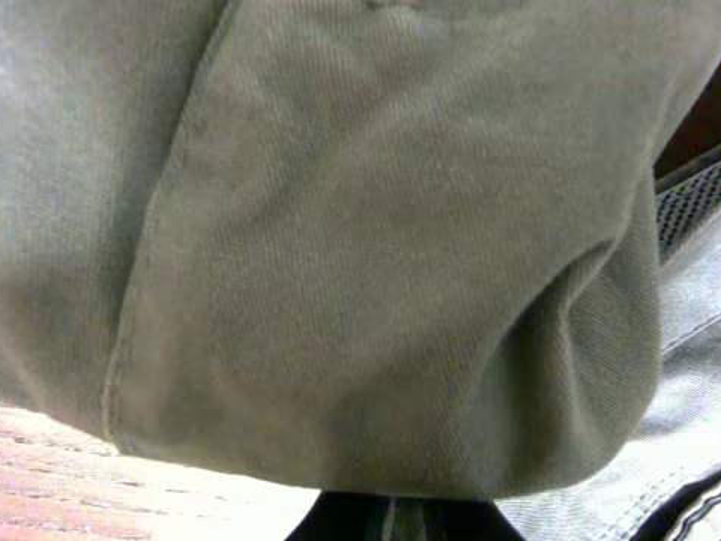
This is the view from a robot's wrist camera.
Guess how far the spot at <520, 107> is from the lens. Answer in a sentence. In camera coordinates, the spot at <520, 107> has a depth of 3.2 in.
Looking at this photo, what's the depth of the spot at <359, 483>? Answer in a sentence. The camera is separated from the spot at <359, 483> by 2.5 in.
What's the as-the-crow-flies distance from the spot at <376, 161> to the spot at <509, 107>? Answer in a sentence. The direct distance between the spot at <376, 161> and the spot at <509, 107> works out to 1.0 in.
